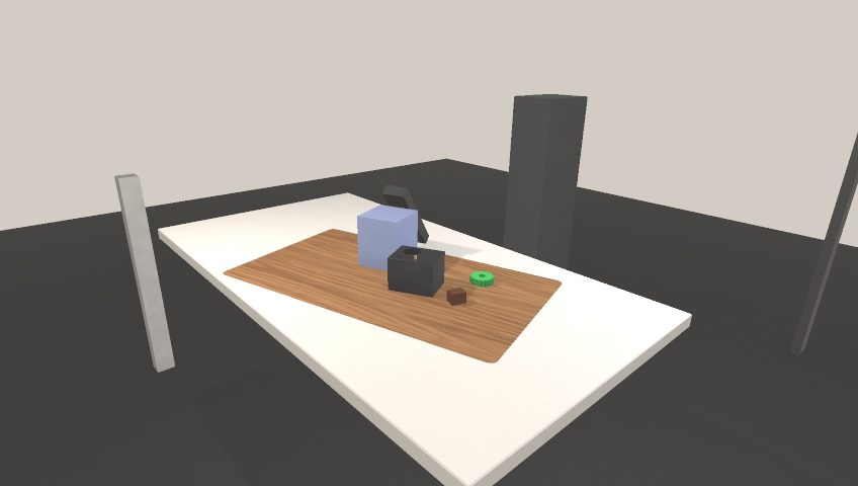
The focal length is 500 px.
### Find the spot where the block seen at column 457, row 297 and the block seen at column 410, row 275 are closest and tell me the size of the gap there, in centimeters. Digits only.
3

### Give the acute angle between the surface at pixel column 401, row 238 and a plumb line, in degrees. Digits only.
0

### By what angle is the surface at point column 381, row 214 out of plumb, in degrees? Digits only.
90

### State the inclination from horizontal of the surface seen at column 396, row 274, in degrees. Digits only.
90

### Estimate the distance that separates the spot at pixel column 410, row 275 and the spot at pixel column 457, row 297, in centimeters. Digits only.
11

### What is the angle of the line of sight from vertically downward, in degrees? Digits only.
70

